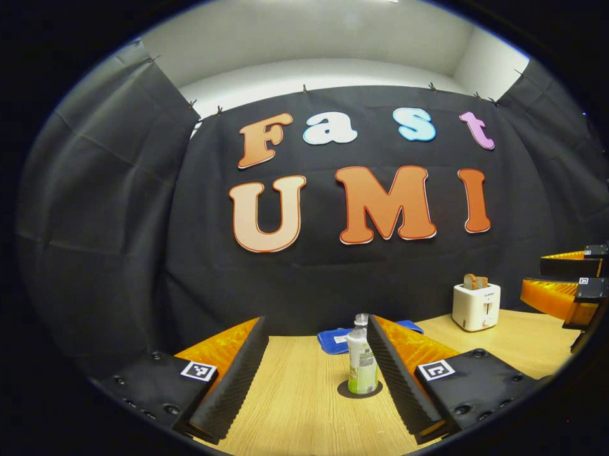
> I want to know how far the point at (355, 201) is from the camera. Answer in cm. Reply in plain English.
I'd estimate 68.9 centimetres.
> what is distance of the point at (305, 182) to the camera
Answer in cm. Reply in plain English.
The depth is 74.4 centimetres.
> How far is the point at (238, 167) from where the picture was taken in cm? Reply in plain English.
84.8 centimetres, roughly.
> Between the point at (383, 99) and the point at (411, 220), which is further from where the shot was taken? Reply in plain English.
Probably the point at (383, 99).
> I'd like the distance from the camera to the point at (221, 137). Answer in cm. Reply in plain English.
Its depth is about 95.8 centimetres.
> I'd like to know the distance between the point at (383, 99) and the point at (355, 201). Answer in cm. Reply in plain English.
Straight line: 73.7 centimetres.
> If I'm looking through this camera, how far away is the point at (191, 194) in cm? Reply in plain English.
I'd estimate 82.2 centimetres.
